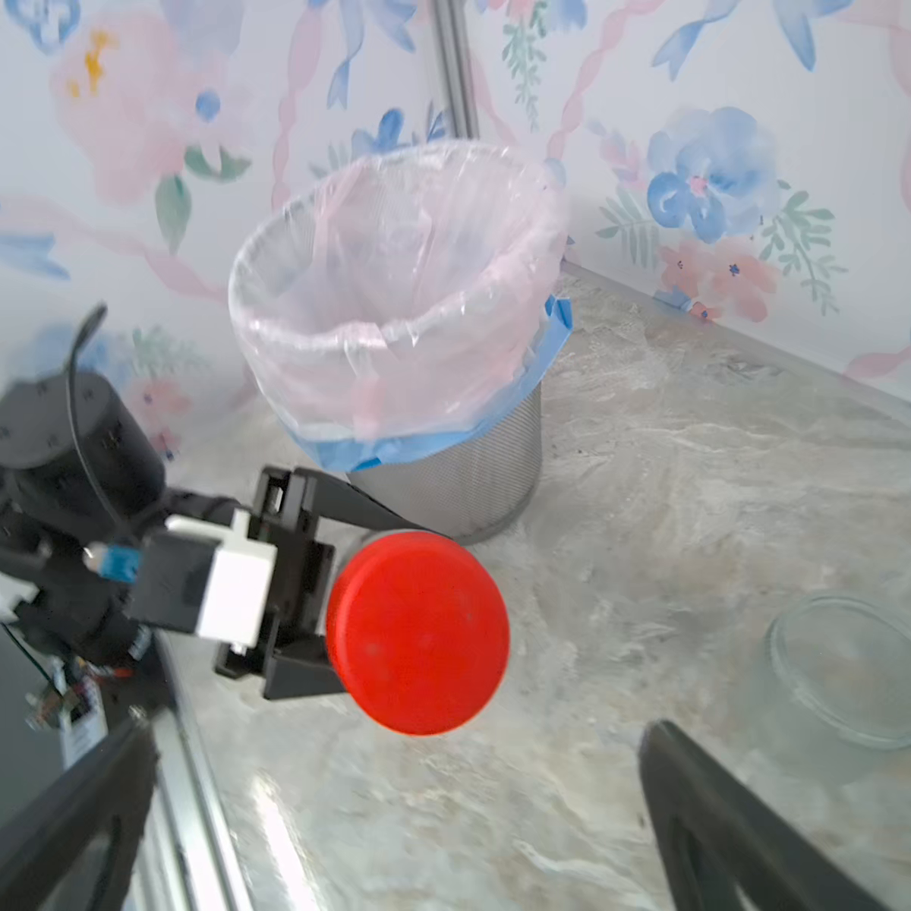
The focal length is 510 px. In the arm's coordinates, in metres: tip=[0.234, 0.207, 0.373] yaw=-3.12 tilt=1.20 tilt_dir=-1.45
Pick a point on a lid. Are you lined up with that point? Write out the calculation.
Lid: pixel (417, 631)
Where the gripper would land if lowered straight down: (535, 891)
Error right in the picture ~ -0.013 m
Error up in the picture ~ 0.049 m
Picture right, in the arm's axes = (cos(yaw), sin(yaw)) = (cos(-3.12), sin(-3.12)) = (-1.000, -0.022)
Picture up, in the arm's axes = (-sin(yaw), cos(yaw)) = (0.022, -1.000)
Move = error right * picture right + error up * picture up = -0.013 * (-1.000, -0.022) + 0.049 * (0.022, -1.000) = (0.014, -0.049) m
New position = tip + move = (0.234, 0.207) + (0.014, -0.049) = (0.248, 0.158) m
Length of the move = sqrt(0.014**2 + (-0.049)**2) = 0.051 m
Lined up (within 0.02 m)? 0.051 >= 0.02, so no
